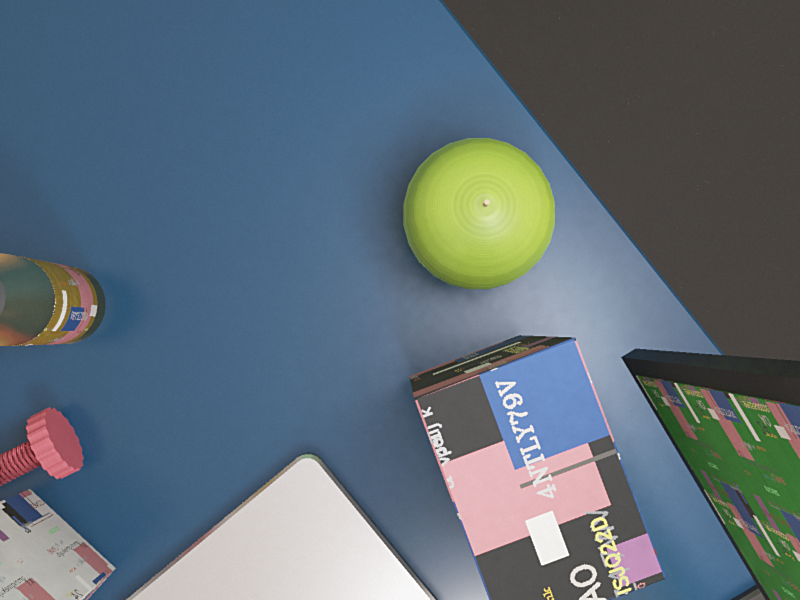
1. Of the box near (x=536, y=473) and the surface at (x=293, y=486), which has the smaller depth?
the box near (x=536, y=473)
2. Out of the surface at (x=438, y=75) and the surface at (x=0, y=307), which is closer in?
the surface at (x=0, y=307)
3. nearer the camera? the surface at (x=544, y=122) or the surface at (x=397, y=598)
the surface at (x=397, y=598)
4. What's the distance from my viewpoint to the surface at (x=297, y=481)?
approximately 519 mm
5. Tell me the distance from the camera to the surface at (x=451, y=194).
approximately 463 mm
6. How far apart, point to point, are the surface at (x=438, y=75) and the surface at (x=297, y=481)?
approximately 248 mm
